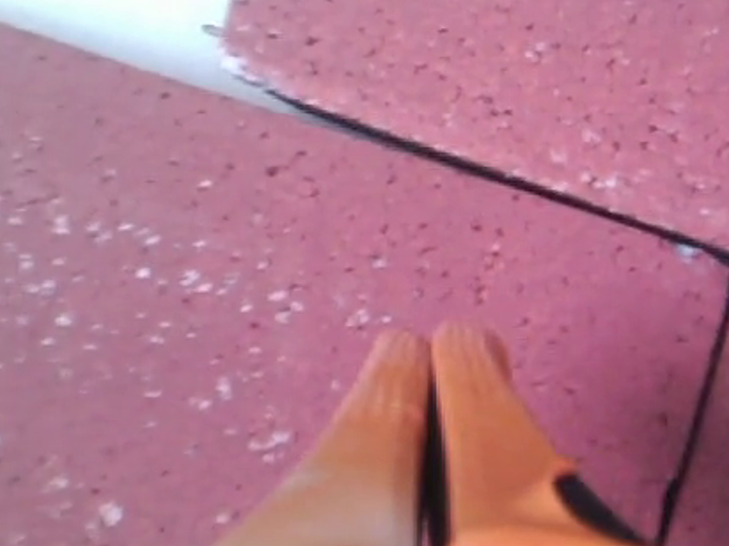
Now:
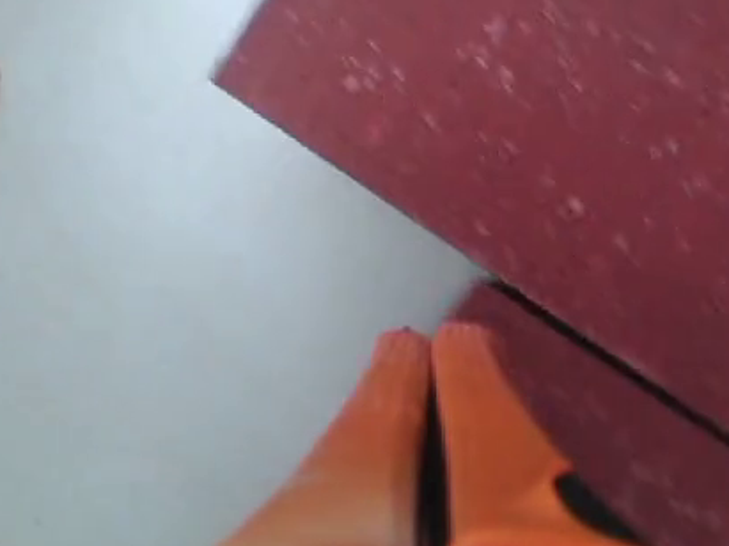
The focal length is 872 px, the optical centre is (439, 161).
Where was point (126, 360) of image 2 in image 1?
out of view
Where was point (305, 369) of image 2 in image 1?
out of view
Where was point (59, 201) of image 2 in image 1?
out of view
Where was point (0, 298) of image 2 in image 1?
out of view
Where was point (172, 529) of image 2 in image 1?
out of view
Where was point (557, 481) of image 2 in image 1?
on the gripper
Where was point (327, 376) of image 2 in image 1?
out of view
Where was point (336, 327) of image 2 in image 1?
out of view
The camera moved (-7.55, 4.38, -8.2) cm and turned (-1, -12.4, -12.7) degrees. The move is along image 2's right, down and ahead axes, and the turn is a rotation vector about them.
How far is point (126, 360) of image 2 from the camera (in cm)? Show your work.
Same point in image 1: out of view, so can't triangulate
Depth ≈ 36.0 cm
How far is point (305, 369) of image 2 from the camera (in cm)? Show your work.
Same point in image 1: out of view, so can't triangulate
Depth ≈ 33.5 cm
